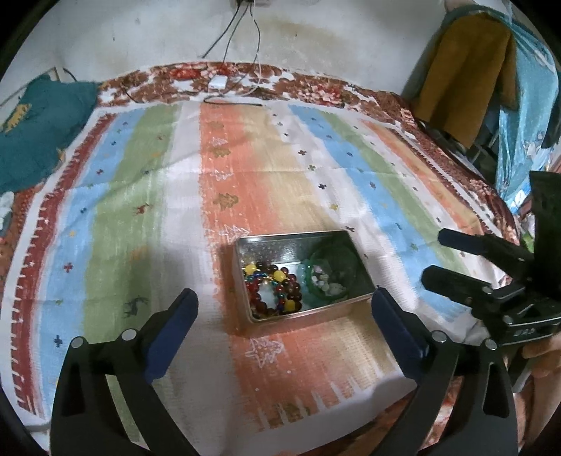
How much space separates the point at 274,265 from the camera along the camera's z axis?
0.914 ft

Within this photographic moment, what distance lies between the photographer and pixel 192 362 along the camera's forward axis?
17.6 cm

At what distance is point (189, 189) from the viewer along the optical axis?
0.337 metres

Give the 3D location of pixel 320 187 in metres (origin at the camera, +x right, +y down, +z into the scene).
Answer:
(0.072, -0.088, 0.419)

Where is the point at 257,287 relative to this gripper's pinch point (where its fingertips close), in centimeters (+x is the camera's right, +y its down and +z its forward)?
(-3.2, 3.4, 12.7)

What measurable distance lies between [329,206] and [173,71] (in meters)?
0.902

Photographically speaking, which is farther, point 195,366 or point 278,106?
point 278,106

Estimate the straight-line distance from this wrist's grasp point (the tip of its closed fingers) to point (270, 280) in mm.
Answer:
141

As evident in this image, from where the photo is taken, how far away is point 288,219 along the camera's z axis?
34.7 cm

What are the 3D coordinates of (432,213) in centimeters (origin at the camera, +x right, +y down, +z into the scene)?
(40.4, -5.0, 48.6)

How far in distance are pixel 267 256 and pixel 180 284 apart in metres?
0.113

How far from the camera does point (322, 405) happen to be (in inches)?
6.63

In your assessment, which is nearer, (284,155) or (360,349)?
(360,349)

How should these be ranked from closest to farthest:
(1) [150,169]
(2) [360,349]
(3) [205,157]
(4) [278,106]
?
(2) [360,349] < (1) [150,169] < (3) [205,157] < (4) [278,106]

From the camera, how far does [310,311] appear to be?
0.615 feet

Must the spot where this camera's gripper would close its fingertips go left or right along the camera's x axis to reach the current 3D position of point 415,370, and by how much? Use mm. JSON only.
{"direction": "right", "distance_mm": 48}

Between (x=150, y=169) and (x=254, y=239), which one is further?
(x=150, y=169)

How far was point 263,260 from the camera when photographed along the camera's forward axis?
26.8 centimetres

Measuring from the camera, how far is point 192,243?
27.3 cm

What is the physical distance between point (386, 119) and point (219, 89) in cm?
82.7

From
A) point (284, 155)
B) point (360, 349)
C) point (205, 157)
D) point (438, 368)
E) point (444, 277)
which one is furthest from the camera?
point (284, 155)

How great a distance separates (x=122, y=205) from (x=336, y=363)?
15.09 inches

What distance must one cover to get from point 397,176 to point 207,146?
1.691ft

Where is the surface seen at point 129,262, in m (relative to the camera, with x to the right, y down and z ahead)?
(-0.204, 0.041, 0.228)

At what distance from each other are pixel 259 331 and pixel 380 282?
0.653ft

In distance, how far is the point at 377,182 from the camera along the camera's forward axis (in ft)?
1.596

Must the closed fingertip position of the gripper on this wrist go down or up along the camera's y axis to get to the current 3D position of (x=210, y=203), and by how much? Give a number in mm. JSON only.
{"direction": "up", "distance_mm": 79}
